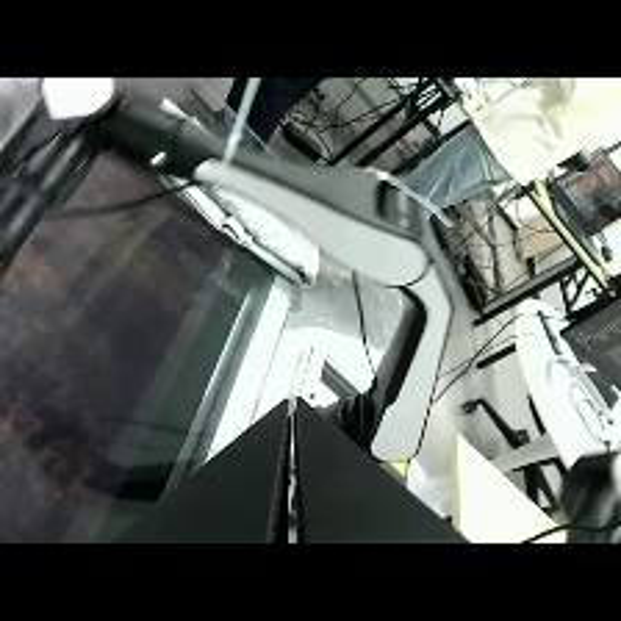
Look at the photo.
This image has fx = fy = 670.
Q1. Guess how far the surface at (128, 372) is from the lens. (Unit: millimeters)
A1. 696 millimeters or so.

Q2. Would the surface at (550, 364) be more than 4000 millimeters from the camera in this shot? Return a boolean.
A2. false

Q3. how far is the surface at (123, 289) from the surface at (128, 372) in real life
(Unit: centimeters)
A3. Just about 10.3 centimeters.

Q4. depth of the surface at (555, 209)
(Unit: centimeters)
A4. 272.6 centimeters, roughly.

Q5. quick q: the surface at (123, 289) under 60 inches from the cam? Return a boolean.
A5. true

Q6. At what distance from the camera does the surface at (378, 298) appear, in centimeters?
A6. Around 120.1 centimeters.

